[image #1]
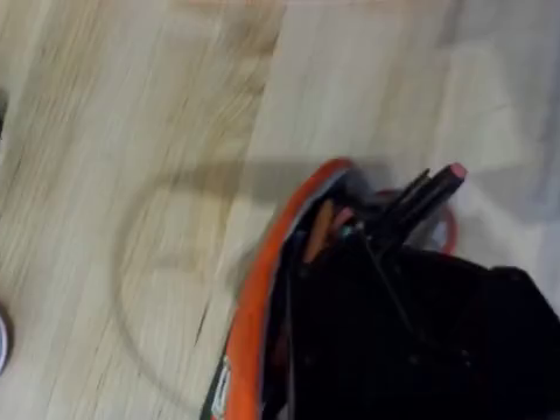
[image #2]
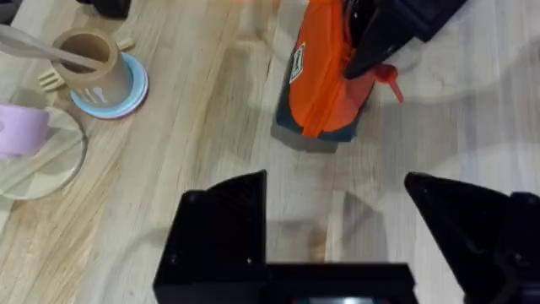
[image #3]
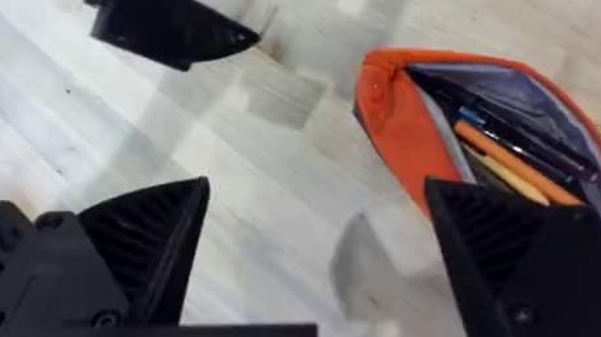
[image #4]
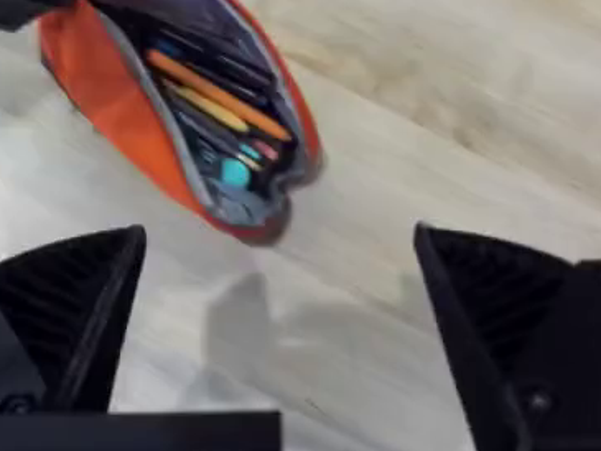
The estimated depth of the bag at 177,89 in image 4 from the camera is 41.4 centimeters.
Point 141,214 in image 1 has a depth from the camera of 32.3 centimeters.
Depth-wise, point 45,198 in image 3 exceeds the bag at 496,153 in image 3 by 17.8 centimeters.
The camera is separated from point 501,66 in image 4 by 46.6 centimeters.
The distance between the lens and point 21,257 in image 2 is 29.6 centimeters.
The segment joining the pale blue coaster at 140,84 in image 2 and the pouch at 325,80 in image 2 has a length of 20.9 centimeters.
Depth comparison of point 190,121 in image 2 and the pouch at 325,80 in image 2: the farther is point 190,121 in image 2.
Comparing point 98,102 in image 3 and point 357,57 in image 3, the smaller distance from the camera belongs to point 357,57 in image 3.
